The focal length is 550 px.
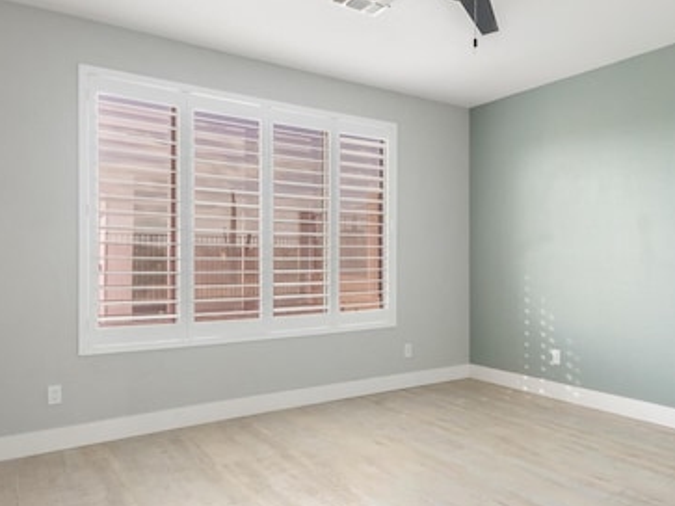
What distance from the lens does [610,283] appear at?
4149 millimetres

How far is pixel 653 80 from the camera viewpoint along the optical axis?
12.6 feet

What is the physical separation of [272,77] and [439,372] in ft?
10.4

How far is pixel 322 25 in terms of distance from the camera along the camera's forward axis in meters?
3.78

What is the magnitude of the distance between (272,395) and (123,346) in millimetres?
1183

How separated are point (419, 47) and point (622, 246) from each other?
2.23m

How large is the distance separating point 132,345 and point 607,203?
3772mm

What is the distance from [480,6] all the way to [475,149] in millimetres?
3045

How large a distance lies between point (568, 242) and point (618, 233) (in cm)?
50

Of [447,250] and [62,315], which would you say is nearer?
[62,315]

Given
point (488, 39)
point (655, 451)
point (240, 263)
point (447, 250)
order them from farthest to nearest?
point (447, 250) > point (240, 263) > point (488, 39) > point (655, 451)

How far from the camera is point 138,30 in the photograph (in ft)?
13.7

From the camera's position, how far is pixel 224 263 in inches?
176

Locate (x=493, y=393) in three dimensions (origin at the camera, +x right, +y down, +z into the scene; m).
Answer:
(1.46, 1.31, 4.87)

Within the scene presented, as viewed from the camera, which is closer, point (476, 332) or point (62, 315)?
point (62, 315)

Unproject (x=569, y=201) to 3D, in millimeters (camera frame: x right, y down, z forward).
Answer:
(2059, -453, 4538)

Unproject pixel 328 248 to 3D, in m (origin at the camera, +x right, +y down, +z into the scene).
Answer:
(-0.05, -0.04, 4.91)

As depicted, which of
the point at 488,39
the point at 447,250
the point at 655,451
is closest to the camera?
the point at 655,451

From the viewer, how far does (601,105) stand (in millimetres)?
4246

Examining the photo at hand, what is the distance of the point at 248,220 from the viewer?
455 cm

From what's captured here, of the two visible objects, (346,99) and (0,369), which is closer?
(0,369)

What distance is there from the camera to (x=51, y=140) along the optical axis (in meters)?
3.93

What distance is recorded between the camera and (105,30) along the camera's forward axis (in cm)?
410
